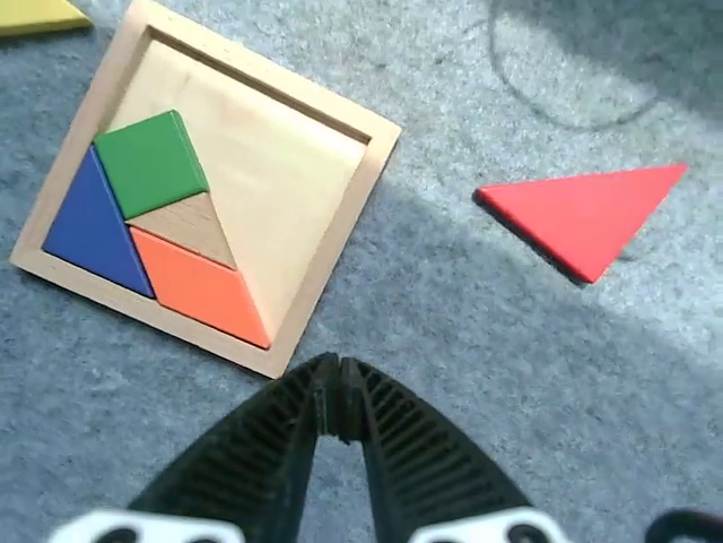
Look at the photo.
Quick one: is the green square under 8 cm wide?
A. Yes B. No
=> A.
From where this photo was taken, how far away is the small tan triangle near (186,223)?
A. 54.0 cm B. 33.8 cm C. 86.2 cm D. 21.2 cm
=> D.
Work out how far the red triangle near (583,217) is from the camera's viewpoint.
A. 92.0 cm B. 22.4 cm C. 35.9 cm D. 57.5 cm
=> B.
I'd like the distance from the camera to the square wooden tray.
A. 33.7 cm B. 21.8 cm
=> B.
